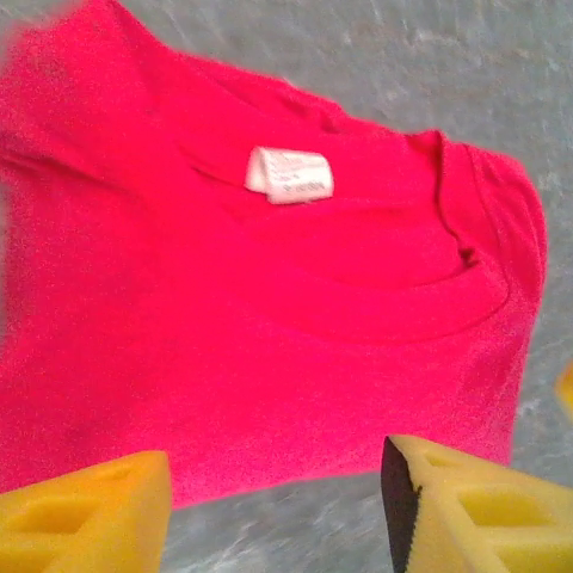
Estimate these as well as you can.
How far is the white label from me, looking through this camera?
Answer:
174 mm
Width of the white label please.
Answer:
20 mm
